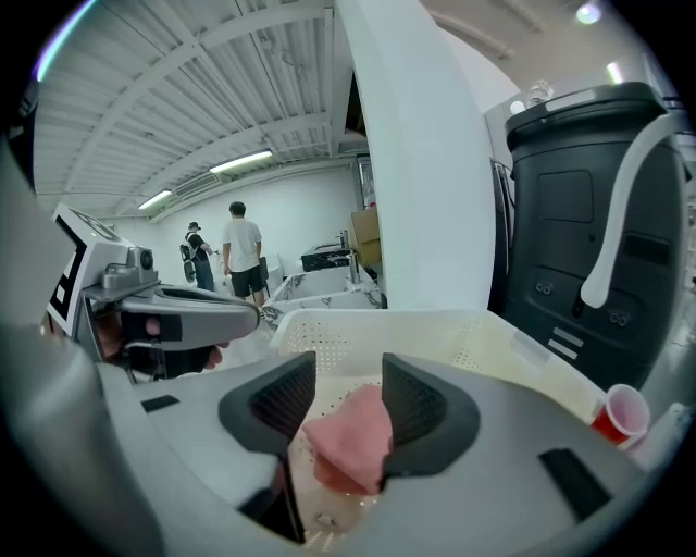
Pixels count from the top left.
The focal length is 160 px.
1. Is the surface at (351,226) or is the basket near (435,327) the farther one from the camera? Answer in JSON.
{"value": "surface at (351,226)"}
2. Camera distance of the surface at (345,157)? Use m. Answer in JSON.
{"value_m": 3.172}
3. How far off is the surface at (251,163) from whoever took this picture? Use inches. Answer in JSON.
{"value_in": 113.8}
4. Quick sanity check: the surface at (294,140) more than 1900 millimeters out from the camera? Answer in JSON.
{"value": true}
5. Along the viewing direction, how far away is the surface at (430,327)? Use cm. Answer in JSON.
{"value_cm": 26.6}
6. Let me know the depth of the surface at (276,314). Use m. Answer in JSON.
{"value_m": 0.587}
